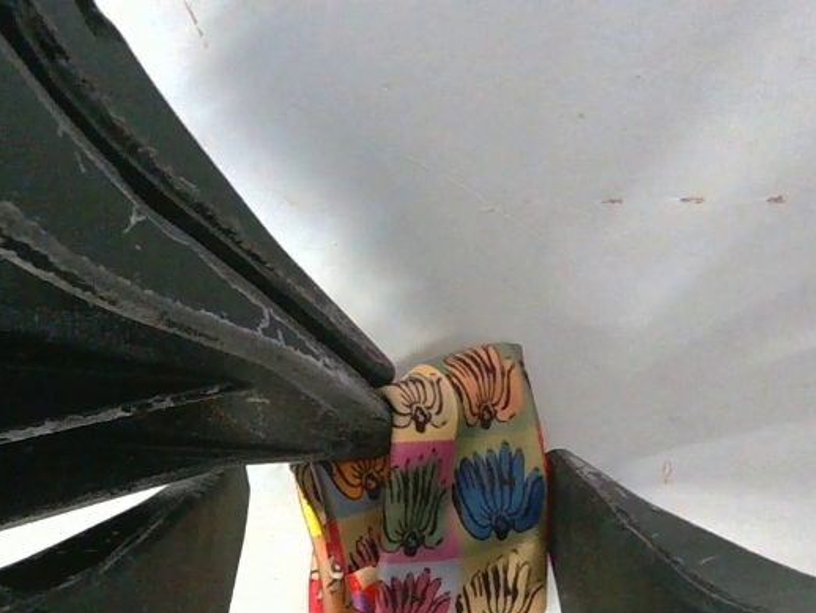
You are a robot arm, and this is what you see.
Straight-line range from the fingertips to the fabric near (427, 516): 0.026 m.
